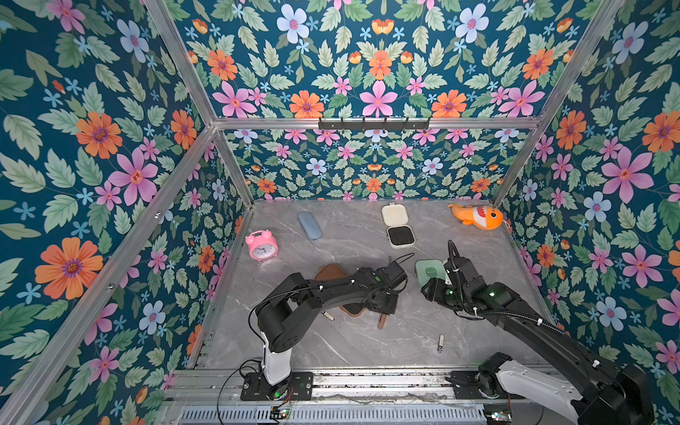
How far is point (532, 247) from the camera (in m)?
1.03
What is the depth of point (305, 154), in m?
1.07
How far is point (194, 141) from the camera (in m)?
0.87
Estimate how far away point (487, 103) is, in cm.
91.0
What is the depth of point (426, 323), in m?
0.87
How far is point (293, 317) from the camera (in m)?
0.47
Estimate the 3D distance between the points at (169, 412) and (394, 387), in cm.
63.2
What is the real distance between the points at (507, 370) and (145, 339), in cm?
92.7
